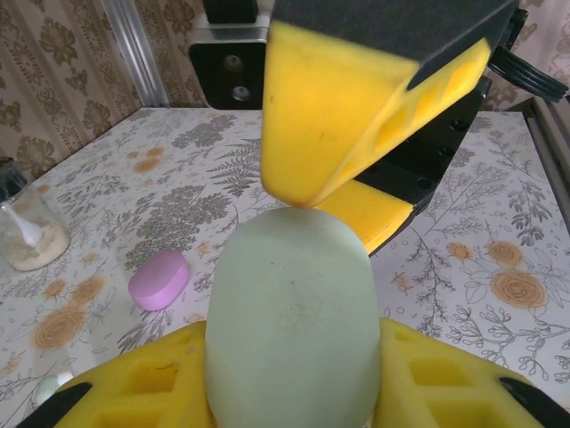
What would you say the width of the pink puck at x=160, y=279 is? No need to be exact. The breadth of the pink puck at x=160, y=279 is about 6 cm.
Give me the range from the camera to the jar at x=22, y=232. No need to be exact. The camera sees the jar at x=22, y=232 at a depth of 36 cm.
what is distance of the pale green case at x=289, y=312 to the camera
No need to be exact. Relative to the camera, the pale green case at x=289, y=312 sits at a depth of 8 cm.
